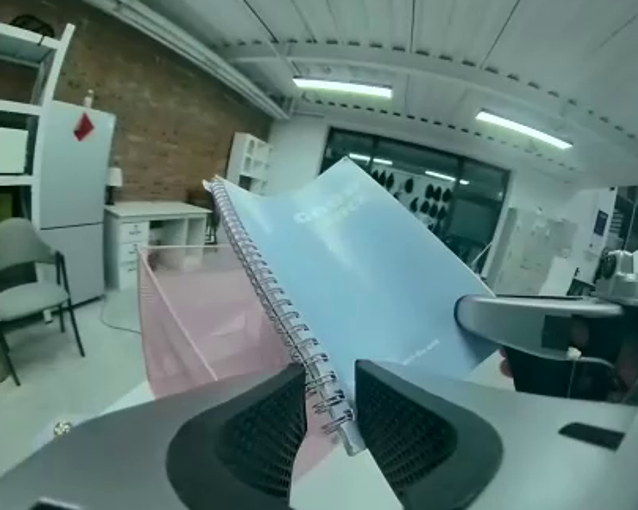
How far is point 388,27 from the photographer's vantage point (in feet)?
5.346

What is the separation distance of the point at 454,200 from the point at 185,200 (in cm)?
446.1

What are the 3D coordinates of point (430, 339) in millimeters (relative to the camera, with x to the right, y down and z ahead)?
(77, 59, 152)

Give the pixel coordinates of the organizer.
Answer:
(197,321)

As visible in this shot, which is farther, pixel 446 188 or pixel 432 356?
pixel 446 188

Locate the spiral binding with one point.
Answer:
[298, 328]

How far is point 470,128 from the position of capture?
3.216 m

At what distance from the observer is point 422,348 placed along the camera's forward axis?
0.490 feet

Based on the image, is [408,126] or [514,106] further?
[408,126]

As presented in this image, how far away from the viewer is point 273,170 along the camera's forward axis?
4.522 meters

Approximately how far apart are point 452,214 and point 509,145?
5.324ft

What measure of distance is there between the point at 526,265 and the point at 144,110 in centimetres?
567.7

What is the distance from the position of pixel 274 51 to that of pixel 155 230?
254.6cm

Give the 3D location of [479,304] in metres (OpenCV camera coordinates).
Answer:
(0.105, 0.033, 0.137)

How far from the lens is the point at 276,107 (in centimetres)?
366.8

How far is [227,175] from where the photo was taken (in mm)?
3631

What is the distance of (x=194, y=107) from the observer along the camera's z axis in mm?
2615

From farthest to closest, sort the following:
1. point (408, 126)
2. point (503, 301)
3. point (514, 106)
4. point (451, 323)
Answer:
point (408, 126)
point (514, 106)
point (451, 323)
point (503, 301)

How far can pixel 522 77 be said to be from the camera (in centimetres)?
155.7
